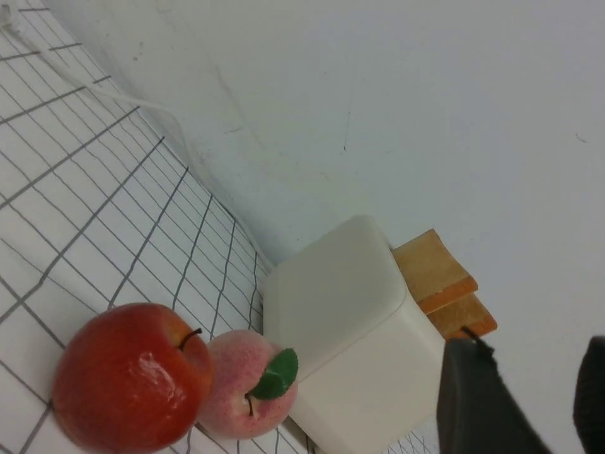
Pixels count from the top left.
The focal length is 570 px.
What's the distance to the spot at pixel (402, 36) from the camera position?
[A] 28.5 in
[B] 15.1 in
[A]
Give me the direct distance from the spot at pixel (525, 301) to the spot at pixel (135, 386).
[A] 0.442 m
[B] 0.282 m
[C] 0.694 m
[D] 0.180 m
[C]
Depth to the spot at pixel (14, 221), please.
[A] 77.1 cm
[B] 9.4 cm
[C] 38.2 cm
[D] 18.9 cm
[C]
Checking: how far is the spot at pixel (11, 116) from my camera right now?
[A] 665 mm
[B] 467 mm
[B]
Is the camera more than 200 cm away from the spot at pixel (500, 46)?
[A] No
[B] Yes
[A]
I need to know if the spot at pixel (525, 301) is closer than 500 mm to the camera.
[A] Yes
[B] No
[B]
